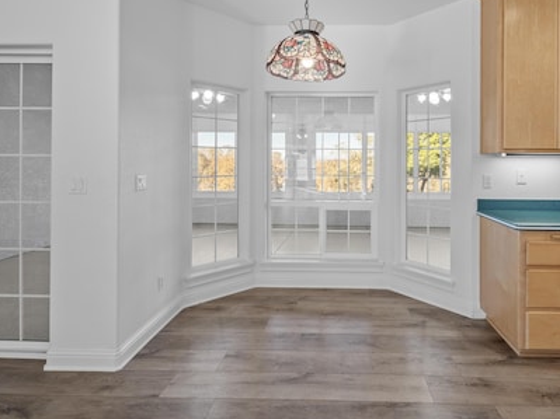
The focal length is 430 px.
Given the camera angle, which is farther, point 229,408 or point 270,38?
point 270,38

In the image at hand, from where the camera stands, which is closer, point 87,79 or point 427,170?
point 87,79

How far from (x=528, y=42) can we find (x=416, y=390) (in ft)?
8.73

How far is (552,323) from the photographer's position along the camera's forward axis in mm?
2771

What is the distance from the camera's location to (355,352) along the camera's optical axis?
10.1ft

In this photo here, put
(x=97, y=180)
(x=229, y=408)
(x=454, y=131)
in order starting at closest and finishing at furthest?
(x=229, y=408)
(x=97, y=180)
(x=454, y=131)

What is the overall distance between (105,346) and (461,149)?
318 centimetres

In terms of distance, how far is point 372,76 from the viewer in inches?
171

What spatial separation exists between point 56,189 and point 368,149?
9.51ft

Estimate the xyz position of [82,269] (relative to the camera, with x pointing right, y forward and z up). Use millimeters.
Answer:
(-1284, 3005, -385)

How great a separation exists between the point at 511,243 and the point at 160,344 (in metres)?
2.67

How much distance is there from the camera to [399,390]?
254 centimetres

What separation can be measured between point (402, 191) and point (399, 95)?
99 cm

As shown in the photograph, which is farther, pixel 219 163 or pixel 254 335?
pixel 219 163

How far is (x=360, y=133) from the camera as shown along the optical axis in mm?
4500

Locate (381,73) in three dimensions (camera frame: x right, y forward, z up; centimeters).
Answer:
(107, 432, 144)

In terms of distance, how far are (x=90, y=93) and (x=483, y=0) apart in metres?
3.17

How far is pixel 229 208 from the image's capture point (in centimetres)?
451

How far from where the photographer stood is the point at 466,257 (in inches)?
145

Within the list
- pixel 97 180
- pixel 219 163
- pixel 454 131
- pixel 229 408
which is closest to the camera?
pixel 229 408

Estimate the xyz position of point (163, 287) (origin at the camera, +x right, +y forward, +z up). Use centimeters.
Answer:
(-96, 376, -65)

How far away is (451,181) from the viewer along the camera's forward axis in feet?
12.5

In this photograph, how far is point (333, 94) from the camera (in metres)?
4.45
